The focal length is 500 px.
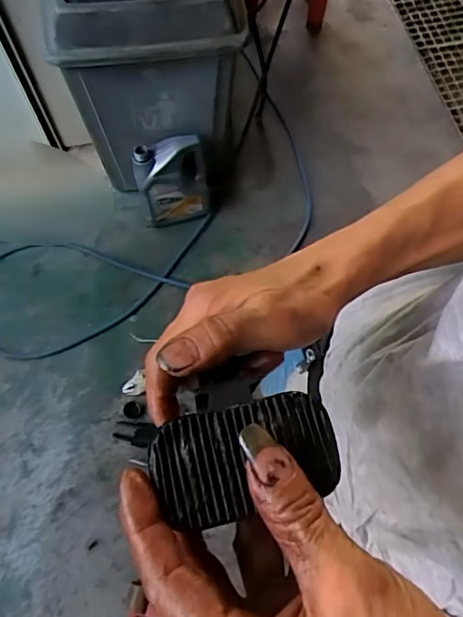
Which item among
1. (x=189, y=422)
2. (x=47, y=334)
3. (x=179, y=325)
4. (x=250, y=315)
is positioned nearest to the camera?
(x=189, y=422)

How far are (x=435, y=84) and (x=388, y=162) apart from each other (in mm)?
413

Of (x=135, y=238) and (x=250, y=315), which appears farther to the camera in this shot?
(x=135, y=238)

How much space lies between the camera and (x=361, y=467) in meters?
0.386

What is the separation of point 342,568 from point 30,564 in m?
1.204

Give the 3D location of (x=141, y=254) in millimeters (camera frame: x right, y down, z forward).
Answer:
(-267, -160, 1469)

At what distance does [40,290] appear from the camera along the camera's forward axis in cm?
142.3

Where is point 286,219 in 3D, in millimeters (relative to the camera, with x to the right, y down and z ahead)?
(177, -288, 1606)

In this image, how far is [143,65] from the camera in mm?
1037

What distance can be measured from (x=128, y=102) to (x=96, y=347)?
62.8 centimetres

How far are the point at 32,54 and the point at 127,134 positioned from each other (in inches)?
11.88

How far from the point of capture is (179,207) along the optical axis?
4.685ft

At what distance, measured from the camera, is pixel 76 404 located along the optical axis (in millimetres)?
1304

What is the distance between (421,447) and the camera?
0.333 metres

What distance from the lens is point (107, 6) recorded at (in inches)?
37.06

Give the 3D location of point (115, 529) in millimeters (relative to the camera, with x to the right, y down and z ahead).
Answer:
(-277, 529, 1188)

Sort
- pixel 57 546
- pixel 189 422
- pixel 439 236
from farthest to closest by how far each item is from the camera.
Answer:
pixel 57 546
pixel 439 236
pixel 189 422

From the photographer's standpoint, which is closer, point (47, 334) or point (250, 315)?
point (250, 315)

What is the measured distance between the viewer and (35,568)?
114.3 cm

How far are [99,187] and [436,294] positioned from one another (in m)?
1.338

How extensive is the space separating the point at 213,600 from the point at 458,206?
27.2 cm

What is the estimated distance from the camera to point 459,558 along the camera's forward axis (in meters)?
0.315
